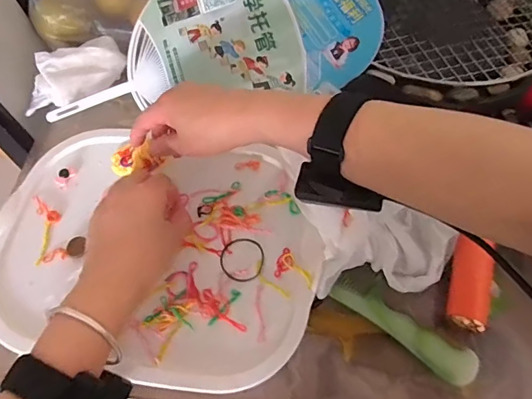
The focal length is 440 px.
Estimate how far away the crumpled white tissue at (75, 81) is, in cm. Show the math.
Endpoints: (34, 85), (126, 58)
Physical span ≈ 12.1 cm
Apparent span = √((126 - 34)² + (85 - 58)²) = 96 px
Distance = focal length × physical span / apparent span = 440 × 12.1 / 96 = 55.5 cm
